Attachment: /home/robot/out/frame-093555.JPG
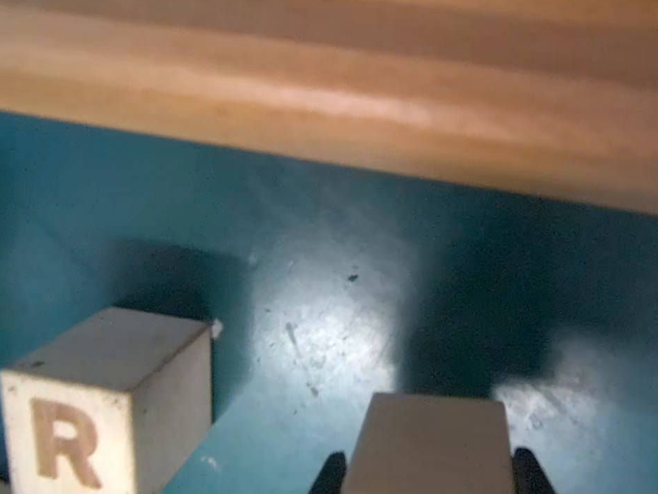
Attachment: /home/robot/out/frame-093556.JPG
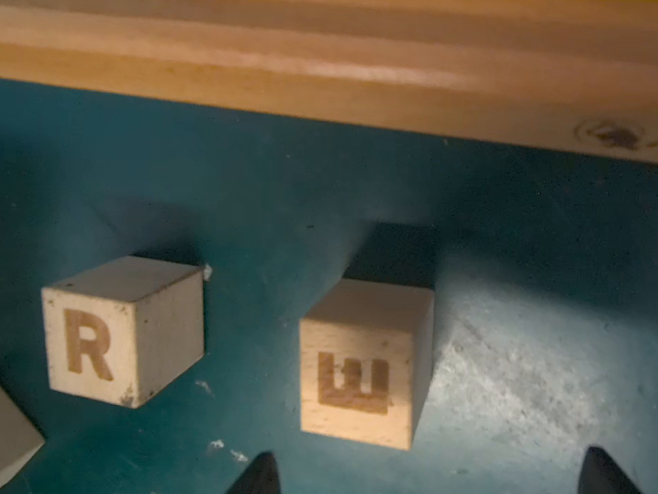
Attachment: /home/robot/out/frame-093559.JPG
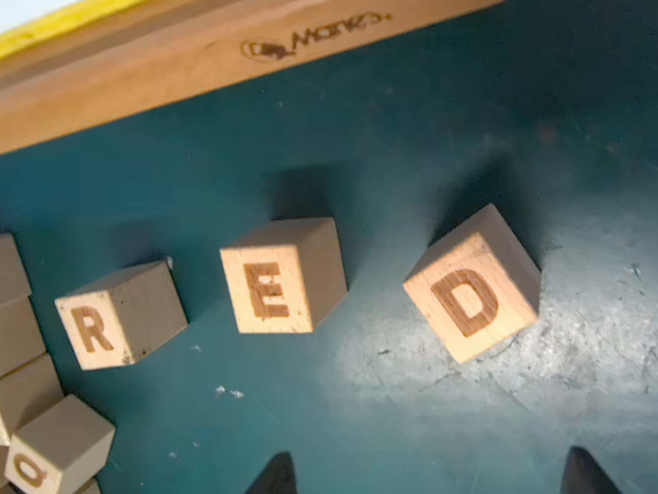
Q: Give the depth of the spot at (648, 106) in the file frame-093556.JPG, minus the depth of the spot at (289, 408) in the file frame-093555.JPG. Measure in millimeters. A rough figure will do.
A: -74 millimeters.
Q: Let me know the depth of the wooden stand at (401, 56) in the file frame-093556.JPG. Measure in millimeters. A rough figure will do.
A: 70 millimeters.
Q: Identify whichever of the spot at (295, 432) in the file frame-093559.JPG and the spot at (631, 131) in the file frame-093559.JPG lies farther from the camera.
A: The spot at (295, 432) in the file frame-093559.JPG.
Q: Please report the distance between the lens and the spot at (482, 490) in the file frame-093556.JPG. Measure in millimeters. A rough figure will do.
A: 145 millimeters.
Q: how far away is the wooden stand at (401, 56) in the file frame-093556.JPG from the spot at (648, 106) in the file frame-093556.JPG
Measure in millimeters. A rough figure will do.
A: 36 millimeters.
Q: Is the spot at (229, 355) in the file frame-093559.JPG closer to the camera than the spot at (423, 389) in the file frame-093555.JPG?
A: No.
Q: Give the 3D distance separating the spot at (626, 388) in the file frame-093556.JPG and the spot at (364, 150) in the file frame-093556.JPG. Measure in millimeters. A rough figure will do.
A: 99 millimeters.
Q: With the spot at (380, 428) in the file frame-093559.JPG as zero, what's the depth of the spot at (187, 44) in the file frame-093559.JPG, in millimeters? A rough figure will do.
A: -84 millimeters.
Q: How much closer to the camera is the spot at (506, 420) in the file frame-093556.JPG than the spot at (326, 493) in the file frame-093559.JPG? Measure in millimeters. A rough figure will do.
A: 83 millimeters.
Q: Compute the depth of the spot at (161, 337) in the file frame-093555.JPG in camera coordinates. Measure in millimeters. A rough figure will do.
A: 124 millimeters.
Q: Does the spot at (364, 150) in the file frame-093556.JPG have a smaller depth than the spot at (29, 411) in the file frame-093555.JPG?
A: No.
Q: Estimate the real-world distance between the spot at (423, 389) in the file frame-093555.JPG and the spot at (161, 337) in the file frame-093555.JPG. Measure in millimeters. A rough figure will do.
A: 65 millimeters.
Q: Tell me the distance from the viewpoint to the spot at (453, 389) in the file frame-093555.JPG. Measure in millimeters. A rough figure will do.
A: 116 millimeters.
